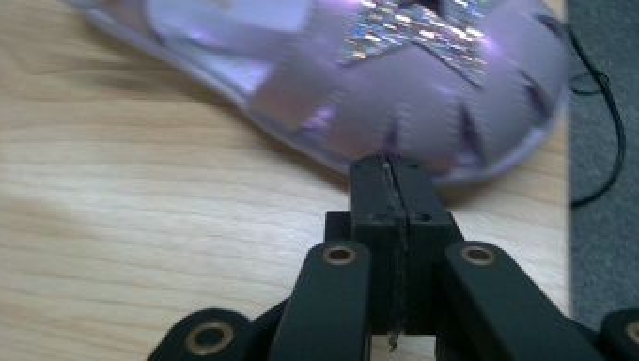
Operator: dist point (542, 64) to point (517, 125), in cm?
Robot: roughly 2.0 cm
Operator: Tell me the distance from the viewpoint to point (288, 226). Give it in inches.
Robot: roughly 4.9 in
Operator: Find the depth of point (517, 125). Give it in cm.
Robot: roughly 11.3 cm
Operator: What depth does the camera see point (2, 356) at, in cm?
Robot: roughly 11.4 cm
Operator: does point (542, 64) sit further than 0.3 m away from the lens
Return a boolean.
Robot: false
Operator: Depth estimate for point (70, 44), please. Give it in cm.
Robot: roughly 15.9 cm
